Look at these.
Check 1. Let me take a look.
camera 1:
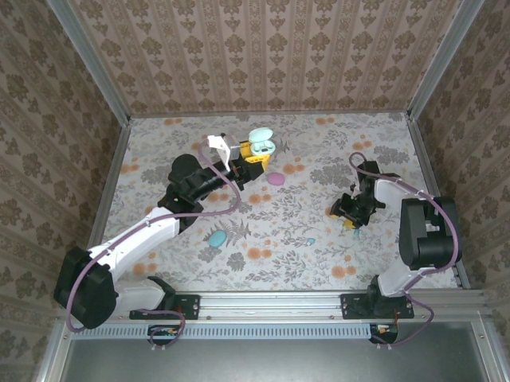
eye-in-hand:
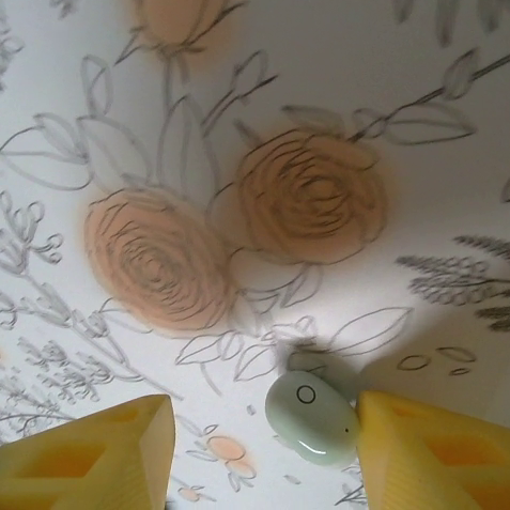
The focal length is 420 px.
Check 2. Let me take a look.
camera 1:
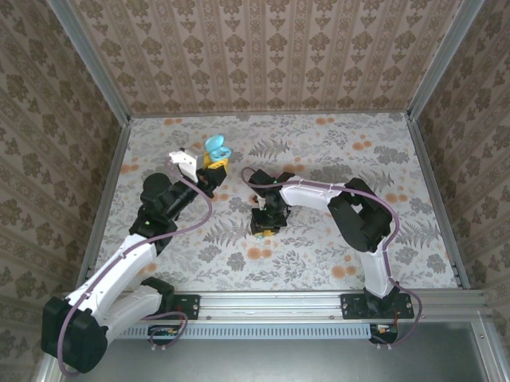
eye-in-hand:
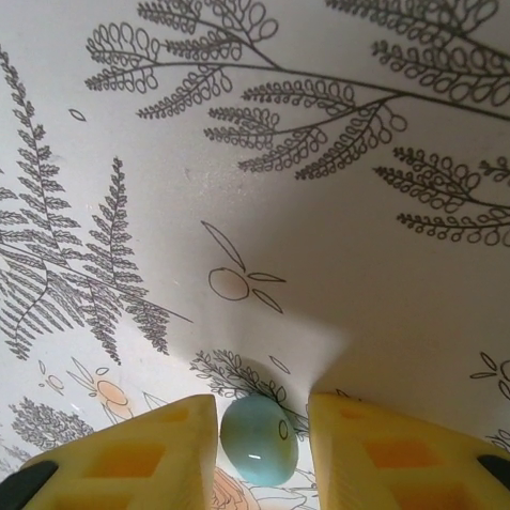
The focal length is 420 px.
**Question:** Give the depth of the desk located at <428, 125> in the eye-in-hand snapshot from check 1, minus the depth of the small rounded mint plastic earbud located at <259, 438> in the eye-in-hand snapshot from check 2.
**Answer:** -0.030 m

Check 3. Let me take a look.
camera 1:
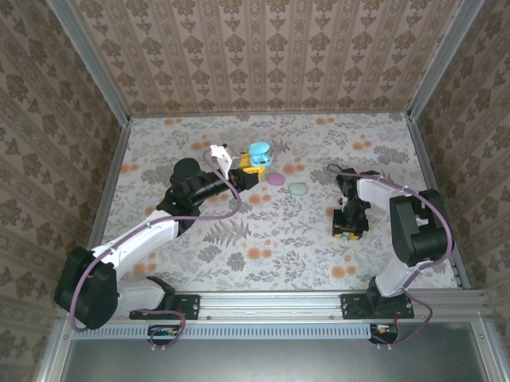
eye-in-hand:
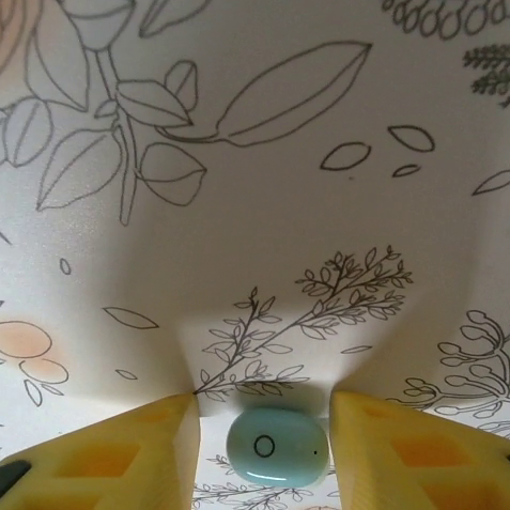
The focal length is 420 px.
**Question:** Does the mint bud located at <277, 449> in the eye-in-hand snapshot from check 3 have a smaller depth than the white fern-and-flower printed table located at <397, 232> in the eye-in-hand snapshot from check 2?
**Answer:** Nope

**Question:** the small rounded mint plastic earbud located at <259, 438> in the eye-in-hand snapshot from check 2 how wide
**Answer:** Approx. 0.017 m

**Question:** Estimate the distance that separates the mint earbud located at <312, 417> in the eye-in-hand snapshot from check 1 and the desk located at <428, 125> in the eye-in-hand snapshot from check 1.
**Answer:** Approx. 0.061 m

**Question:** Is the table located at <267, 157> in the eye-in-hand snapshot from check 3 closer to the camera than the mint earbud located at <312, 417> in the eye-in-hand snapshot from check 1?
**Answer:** Yep

